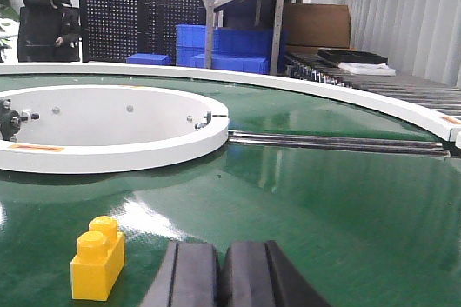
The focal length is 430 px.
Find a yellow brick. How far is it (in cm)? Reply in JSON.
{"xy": [97, 259], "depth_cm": 39.1}
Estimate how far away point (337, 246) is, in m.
0.505
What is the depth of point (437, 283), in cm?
44.6
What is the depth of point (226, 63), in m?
2.563
